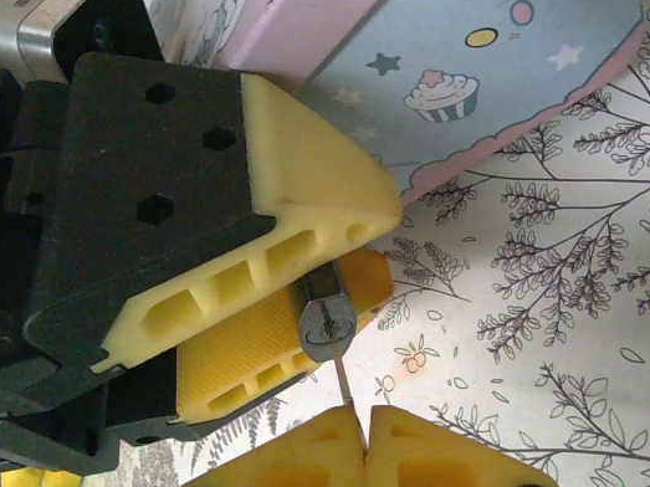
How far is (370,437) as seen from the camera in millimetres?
76

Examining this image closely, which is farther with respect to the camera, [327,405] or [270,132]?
[327,405]

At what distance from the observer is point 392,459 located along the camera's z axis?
0.070 meters

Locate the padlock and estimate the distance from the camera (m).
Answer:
[326,314], 0.105 m

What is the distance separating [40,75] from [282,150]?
86 mm

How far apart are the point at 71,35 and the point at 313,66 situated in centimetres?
7.3

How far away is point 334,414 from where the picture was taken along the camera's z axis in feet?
0.279

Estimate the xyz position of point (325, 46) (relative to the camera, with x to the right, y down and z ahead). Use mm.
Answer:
(0, -40, 98)

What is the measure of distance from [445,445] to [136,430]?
77 mm

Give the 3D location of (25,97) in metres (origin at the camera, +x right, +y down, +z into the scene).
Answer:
(-0.060, -0.029, 0.102)

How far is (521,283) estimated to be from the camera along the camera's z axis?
0.136m

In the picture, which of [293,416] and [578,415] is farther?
[293,416]

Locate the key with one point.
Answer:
[343, 386]

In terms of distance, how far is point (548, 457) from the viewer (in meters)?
0.120

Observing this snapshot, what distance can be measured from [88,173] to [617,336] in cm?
11.9

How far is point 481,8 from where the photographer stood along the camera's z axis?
0.307ft

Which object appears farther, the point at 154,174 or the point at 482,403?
the point at 482,403

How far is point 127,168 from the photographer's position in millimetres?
82

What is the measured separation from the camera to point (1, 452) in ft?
0.311
